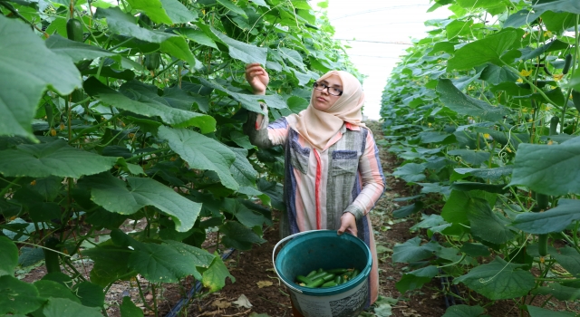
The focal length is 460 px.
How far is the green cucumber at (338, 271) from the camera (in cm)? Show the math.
Opposite edges: (327, 270), (347, 270)
True span ≈ 10.1 cm
Apparent span = 347 - 327 = 20 px
Distance from the camera = focal length · true span / apparent span = 460 · 10.1 / 20 = 232.3 cm
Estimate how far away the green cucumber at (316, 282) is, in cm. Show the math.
Opposite edges: (306, 286), (324, 279)
True span ≈ 8.9 cm
Apparent span = √((324 - 306)² + (286 - 279)²) = 19 px
Distance from the camera = focal length · true span / apparent span = 460 · 8.9 / 19 = 215.5 cm
